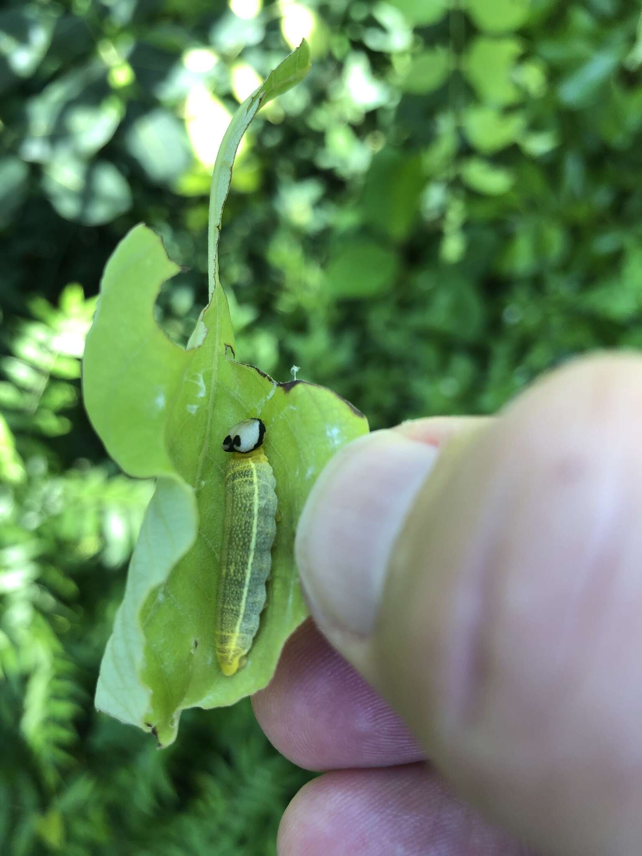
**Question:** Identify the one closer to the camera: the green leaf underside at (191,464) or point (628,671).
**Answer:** Point (628,671)

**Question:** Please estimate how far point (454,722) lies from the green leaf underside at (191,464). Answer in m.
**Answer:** Around 0.032 meters

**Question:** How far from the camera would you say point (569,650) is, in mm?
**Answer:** Around 44 millimeters

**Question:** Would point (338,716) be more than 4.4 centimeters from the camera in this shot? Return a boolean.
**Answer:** True

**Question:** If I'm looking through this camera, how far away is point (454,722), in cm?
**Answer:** Around 4.8 centimeters

